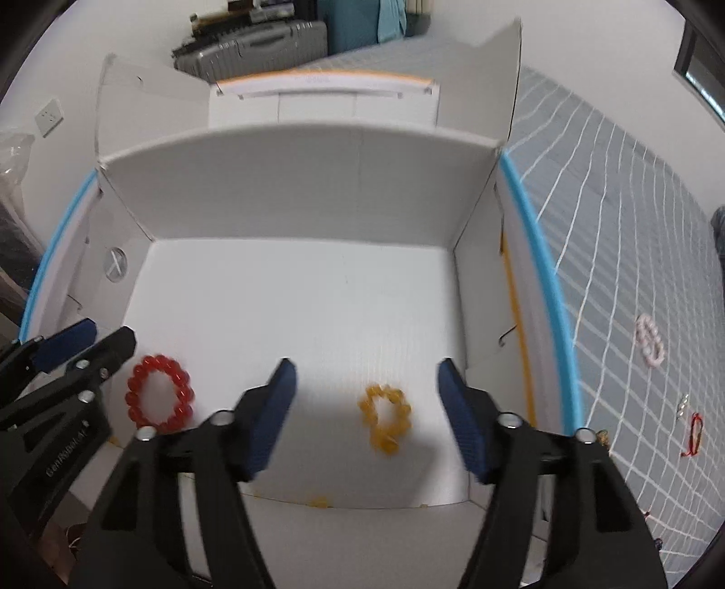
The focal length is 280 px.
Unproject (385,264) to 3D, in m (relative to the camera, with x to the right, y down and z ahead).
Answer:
(0.013, -0.027, 0.243)

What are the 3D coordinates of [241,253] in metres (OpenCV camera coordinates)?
(-0.120, -0.039, 0.240)

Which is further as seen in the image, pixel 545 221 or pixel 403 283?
pixel 545 221

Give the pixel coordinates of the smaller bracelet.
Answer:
(385, 416)

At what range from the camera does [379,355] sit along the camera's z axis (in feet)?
0.680

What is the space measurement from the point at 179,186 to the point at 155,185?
1.08 inches

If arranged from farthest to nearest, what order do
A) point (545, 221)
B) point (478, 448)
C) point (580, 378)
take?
point (545, 221) → point (580, 378) → point (478, 448)

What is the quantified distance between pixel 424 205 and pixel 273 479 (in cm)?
23.6

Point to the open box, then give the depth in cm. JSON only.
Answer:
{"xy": [295, 217], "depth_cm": 22.4}

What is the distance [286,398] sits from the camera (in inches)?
3.88

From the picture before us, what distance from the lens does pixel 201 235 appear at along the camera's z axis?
24.1 centimetres

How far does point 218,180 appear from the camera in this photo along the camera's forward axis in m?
0.181

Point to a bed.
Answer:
[611, 190]

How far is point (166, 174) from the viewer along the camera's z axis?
0.167 m

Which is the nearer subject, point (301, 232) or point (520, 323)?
point (520, 323)

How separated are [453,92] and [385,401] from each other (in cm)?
33.6

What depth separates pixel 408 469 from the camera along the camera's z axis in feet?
0.556

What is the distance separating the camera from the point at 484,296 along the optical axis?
0.183 meters

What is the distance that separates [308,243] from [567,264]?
0.295 meters

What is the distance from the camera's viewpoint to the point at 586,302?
0.249 m
